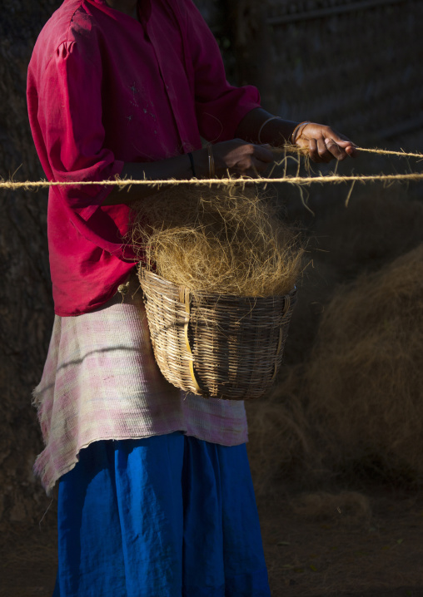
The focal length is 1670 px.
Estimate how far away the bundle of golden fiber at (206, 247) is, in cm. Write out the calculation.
Edges: (131, 240), (300, 244)
True span ≈ 33.4 cm
Apparent span = √((300 − 131)² + (244 − 240)²) = 169 px
Depth = focal length × true span ÷ apparent span = 1670 × 33.4 ÷ 169 = 330.0 cm
